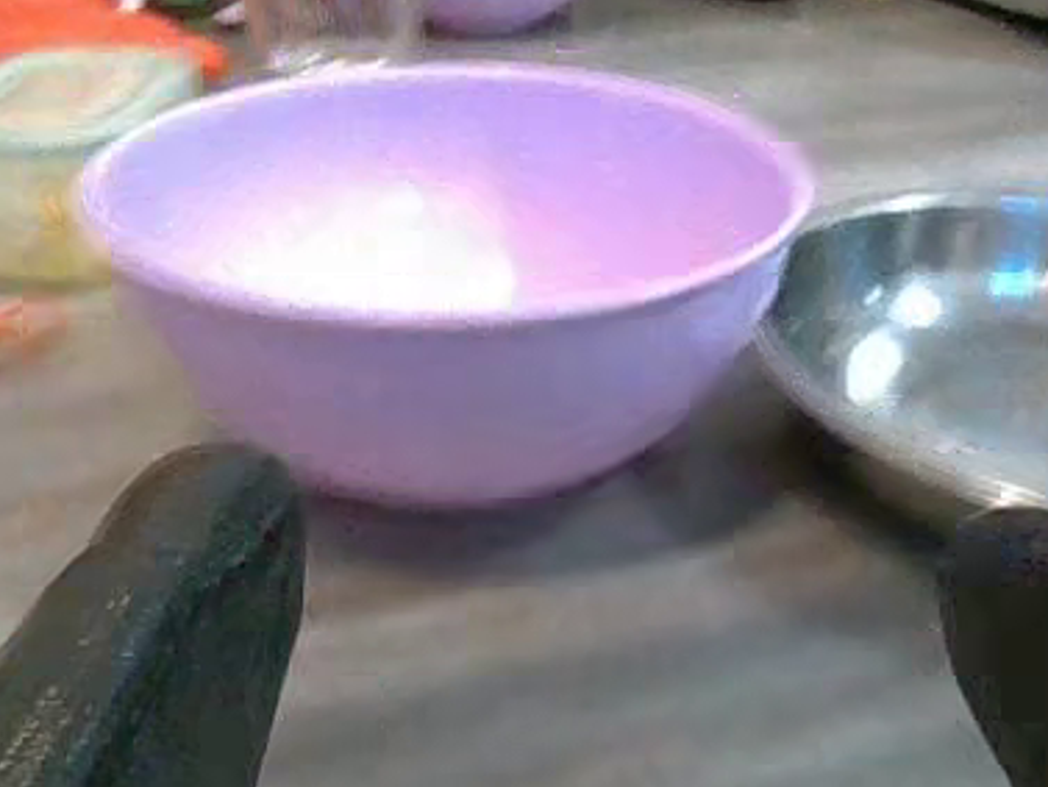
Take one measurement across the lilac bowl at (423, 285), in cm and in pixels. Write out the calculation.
Real size: about 11.9 cm
Opposite edges: (126, 285), (776, 285)
Size in the image = 776 - 126 = 650 px
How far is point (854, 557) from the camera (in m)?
0.23
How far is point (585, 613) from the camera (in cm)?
21.1
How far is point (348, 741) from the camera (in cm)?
18.4
